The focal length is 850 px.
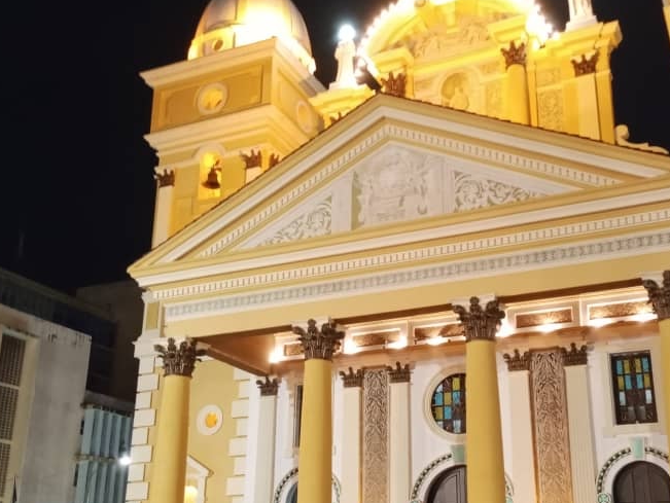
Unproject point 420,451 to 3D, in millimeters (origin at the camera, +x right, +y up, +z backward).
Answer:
(2053, -4808, -20224)

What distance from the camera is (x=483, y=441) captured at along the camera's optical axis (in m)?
14.9

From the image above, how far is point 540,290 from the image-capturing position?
15621mm

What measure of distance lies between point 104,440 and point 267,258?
122ft

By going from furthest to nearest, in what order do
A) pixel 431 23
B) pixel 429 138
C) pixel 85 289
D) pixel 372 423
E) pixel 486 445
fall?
pixel 85 289 → pixel 431 23 → pixel 372 423 → pixel 429 138 → pixel 486 445

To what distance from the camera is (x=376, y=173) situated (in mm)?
18056

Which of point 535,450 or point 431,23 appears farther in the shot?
point 431,23

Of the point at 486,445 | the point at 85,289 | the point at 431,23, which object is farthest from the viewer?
the point at 85,289

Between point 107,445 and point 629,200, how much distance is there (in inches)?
1682

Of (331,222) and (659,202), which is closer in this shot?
(659,202)

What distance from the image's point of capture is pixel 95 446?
50420 mm

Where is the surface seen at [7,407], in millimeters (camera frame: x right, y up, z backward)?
(-17667, -8491, -46900)

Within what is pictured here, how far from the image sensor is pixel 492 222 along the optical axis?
637 inches

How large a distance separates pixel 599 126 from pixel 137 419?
14227mm

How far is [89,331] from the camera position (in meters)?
61.0

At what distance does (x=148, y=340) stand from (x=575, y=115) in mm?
12818

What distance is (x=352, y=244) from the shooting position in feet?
56.9

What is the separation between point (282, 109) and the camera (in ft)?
84.7

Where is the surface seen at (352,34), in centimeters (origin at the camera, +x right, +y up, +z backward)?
(57, 677, -2725)

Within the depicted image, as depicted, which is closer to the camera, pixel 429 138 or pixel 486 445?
pixel 486 445

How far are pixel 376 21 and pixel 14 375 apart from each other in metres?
32.1

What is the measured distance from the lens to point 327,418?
1683 cm

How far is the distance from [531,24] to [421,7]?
3.32 metres
